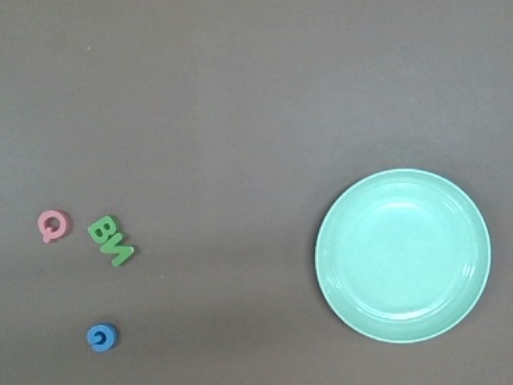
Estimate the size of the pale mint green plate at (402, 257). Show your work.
True size ≈ 19.7 cm
Edge pixels: (315, 255), (489, 255)
Size in the image = 489 - 315 = 174 px
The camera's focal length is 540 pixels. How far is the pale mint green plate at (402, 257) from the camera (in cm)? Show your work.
Distance from the camera = focal length × true size / size in the image = 540 × 19.7 / 174 = 61.1 cm
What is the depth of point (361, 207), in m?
0.62
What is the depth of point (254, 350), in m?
0.64
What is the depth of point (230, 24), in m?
0.60
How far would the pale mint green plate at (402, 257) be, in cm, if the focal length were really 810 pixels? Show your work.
Distance from the camera = focal length × true size / size in the image = 810 × 19.7 / 174 = 91.7 cm
